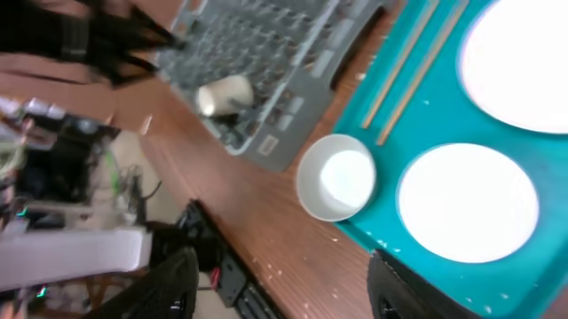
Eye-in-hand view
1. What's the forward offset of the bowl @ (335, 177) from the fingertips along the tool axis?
About 0.31 metres.
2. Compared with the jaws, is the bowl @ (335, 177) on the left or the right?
Right.
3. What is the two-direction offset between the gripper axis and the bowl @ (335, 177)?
Right by 0.08 metres; down by 0.14 metres.
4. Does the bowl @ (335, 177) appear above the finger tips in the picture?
Yes.
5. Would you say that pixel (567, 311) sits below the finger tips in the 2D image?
Yes.
